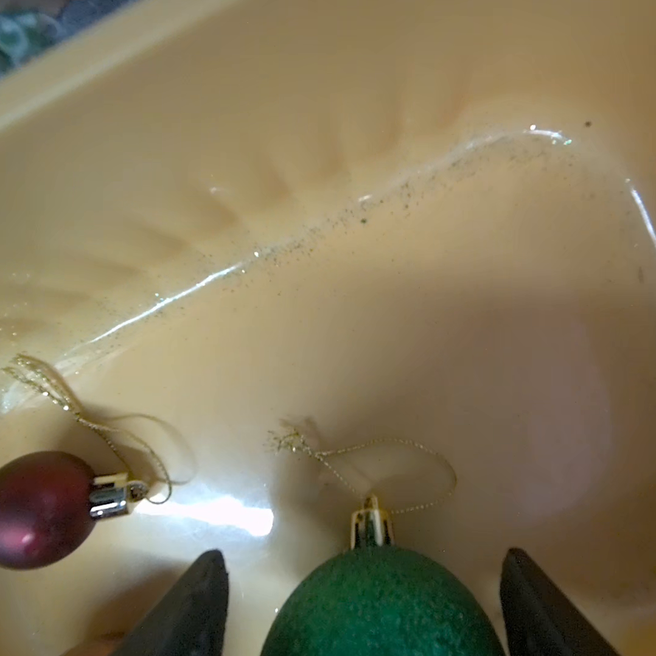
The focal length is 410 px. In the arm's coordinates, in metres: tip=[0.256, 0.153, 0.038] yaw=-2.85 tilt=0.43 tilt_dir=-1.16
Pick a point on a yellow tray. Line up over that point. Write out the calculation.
Yellow tray: pixel (362, 185)
Spot straight below the gripper: (370, 584)
Error right in the image ≈ -0.004 m
Error up in the image ≈ 0.092 m
Image right, in the arm's axes = (cos(yaw), sin(yaw)) = (cos(-2.85), sin(-2.85)) = (-0.958, -0.287)
Image up, in the arm's axes = (-sin(yaw), cos(yaw)) = (0.287, -0.958)
Move = error right · image right + error up · image up = -0.004 · (-0.958, -0.287) + 0.092 · (0.287, -0.958) = (0.030, -0.087) m
Target = tip + move = (0.256, 0.153) + (0.030, -0.087) = (0.286, 0.066) m
Length of the move = √(0.030² + (-0.087)²) = 0.092 m
Lined up before moving (within 0.02 m)? 0.092 ≥ 0.02, so no
